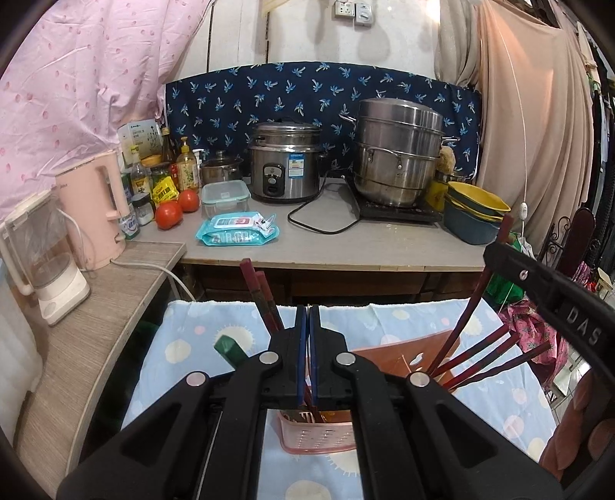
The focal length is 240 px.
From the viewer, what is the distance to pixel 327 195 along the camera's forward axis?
0.860 m

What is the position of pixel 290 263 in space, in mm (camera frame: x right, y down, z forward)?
(-37, 30, 501)

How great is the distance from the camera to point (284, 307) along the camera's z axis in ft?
1.358

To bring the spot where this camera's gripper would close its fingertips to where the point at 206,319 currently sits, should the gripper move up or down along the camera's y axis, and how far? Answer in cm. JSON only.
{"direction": "down", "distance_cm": 8.5}

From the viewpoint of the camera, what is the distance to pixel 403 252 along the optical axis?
1.819 ft

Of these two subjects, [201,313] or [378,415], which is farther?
[201,313]

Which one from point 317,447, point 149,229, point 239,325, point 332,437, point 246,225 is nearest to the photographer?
point 332,437

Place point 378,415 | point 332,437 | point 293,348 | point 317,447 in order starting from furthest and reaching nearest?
point 317,447
point 332,437
point 293,348
point 378,415

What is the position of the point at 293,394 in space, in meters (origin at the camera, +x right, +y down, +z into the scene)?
(-0.005, 0.046, 0.065)

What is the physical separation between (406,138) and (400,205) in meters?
0.209

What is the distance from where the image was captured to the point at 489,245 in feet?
0.401

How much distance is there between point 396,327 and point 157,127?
116.6 centimetres

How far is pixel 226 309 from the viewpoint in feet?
1.292

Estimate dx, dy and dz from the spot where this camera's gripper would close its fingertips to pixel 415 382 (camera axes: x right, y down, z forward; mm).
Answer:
(35, 8, -69)

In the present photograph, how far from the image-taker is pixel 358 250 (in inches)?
21.67

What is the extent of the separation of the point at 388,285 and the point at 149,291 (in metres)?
0.616

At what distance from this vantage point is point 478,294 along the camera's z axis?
0.144 m

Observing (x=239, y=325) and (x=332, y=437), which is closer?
(x=332, y=437)

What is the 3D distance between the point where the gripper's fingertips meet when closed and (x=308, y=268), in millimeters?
373

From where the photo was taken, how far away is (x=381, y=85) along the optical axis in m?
0.762

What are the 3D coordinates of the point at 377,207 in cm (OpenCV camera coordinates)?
(20.6, -12.4, 67.8)

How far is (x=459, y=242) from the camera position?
24.38 inches

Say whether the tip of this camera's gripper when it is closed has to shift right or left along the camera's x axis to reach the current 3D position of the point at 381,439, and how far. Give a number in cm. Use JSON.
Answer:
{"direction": "right", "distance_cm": 1.8}

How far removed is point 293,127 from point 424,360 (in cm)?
67.9

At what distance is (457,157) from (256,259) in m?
0.919

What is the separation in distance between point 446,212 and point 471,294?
1.104 feet

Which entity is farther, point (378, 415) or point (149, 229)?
point (149, 229)
